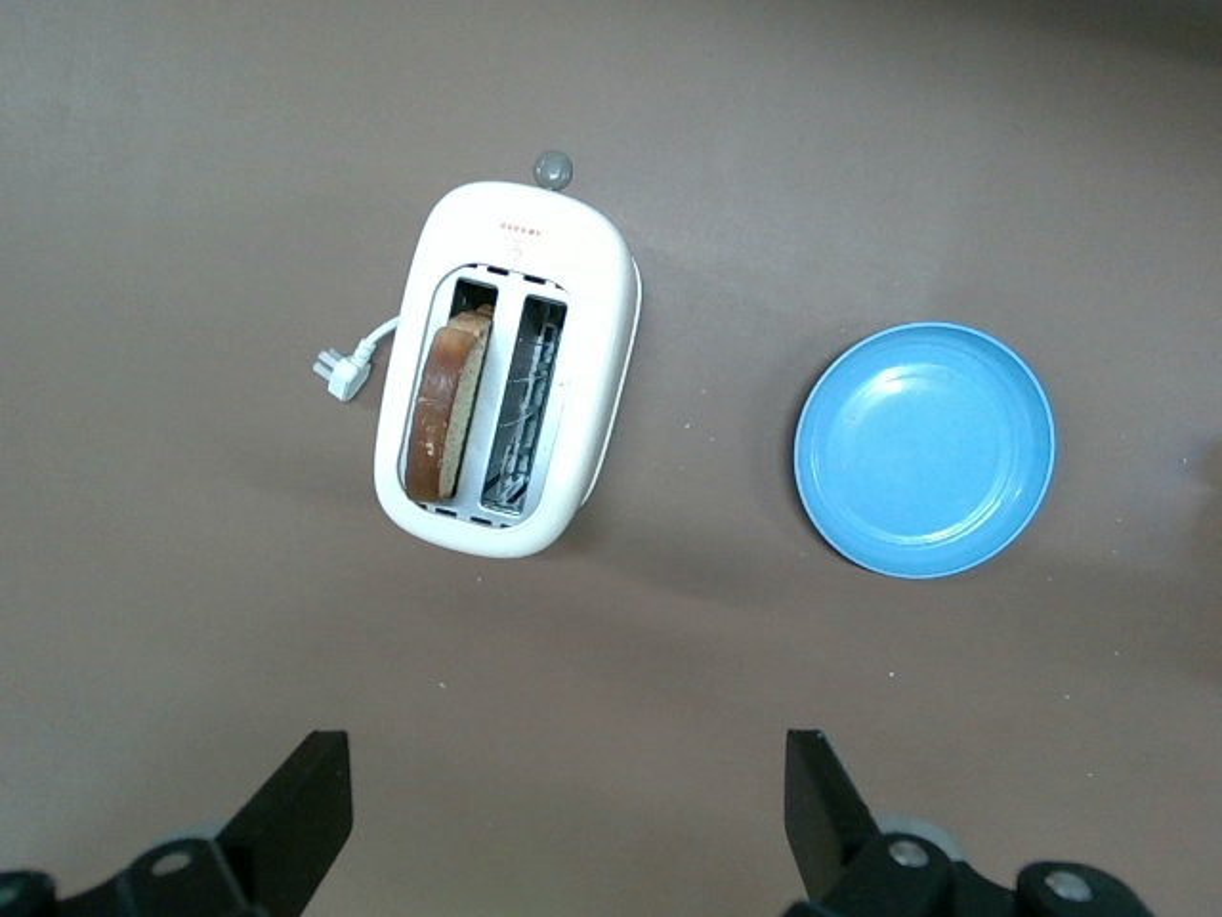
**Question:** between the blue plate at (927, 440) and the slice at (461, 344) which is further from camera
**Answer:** the blue plate

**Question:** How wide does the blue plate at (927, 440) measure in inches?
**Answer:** 7.7 inches

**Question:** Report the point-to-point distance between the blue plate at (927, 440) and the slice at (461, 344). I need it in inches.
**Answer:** 14.9 inches

